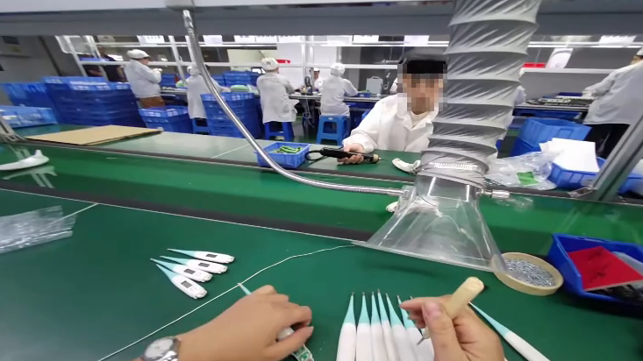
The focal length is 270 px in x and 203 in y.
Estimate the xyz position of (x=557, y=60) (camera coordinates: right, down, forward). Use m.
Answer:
(3.085, -2.071, 3.481)

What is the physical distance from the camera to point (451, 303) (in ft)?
0.68

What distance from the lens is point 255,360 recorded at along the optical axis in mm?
242

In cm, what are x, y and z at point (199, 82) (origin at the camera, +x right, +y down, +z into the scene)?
(-163.0, -174.4, 392.4)

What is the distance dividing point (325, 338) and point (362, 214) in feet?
0.99

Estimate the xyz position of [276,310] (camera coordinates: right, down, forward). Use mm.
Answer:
(-45, 176, 274)

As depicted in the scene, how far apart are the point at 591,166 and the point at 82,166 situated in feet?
5.34

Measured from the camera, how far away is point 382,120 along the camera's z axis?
1123mm

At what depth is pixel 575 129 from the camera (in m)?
2.80

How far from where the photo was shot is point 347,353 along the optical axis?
0.910ft

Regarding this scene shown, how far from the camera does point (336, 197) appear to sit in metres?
0.66

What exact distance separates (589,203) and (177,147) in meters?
1.39

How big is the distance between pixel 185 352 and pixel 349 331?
16.8 cm

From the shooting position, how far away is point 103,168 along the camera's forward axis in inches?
36.62

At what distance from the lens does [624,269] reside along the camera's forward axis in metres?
0.32

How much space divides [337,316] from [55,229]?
557 millimetres

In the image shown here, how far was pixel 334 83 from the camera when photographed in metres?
3.45
